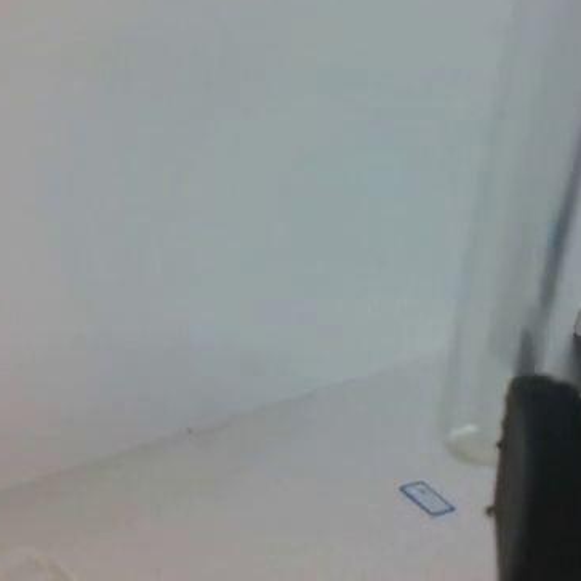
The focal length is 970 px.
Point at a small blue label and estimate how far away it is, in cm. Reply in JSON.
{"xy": [418, 492], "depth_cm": 59.6}
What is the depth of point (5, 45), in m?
0.44
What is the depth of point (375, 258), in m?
0.70
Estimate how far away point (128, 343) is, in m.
0.55
